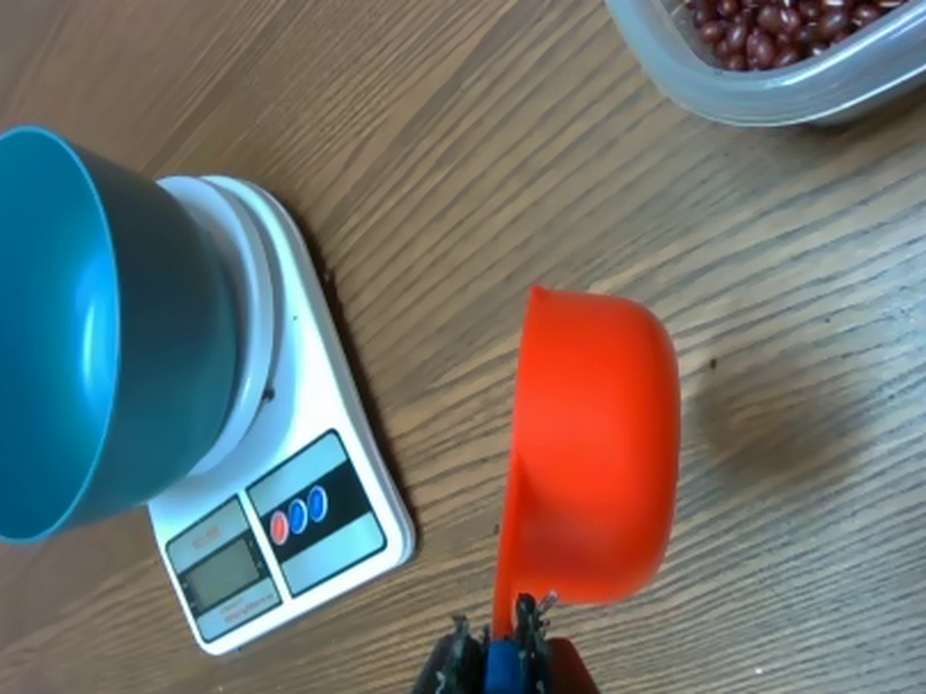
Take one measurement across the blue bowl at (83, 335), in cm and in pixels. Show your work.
Physical span ≈ 13.7 cm
Opposite edges: (83, 150), (83, 523)
Span in the image = 523 - 150 = 373 px
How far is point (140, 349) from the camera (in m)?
0.261
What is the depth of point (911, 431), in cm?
21.4
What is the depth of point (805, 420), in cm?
23.0
